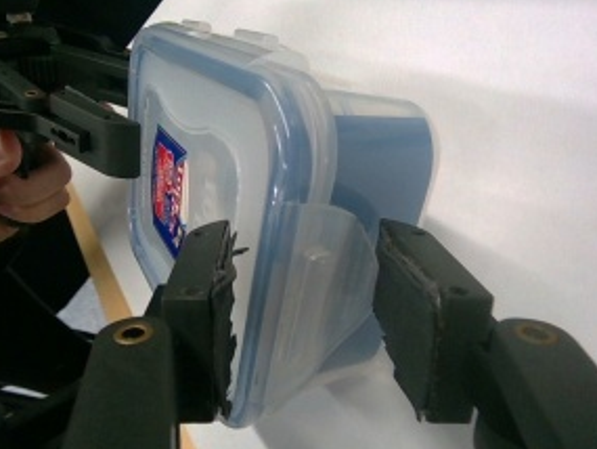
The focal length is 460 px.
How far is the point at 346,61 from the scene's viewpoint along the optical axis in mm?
223

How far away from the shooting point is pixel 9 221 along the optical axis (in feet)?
0.85

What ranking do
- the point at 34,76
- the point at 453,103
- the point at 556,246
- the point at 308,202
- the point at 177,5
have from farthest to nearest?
the point at 177,5, the point at 34,76, the point at 453,103, the point at 556,246, the point at 308,202

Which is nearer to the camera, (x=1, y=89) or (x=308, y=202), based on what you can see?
(x=308, y=202)

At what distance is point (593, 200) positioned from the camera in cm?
13.1

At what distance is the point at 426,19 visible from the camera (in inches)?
8.00

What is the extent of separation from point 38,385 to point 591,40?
48.8 cm

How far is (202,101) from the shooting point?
0.12 m

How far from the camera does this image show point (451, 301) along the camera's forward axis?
0.07 meters

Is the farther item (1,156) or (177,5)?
(177,5)

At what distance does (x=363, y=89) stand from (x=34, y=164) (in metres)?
0.18

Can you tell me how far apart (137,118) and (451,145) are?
12.4cm

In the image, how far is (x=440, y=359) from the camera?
0.07 meters

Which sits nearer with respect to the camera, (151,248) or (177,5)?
(151,248)

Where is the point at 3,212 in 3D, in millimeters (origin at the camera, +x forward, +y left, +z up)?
(244, 166, 7)

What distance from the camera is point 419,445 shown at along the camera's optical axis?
0.13 m

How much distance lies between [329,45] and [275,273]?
183 millimetres

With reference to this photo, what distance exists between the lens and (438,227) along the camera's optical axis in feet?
0.51

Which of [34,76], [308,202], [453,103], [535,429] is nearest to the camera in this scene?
[535,429]

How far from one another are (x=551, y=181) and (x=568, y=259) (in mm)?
25

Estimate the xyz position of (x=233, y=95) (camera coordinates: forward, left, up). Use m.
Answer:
(0.098, 0.014, 0.028)

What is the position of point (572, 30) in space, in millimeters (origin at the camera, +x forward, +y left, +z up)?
(158, -91, 64)
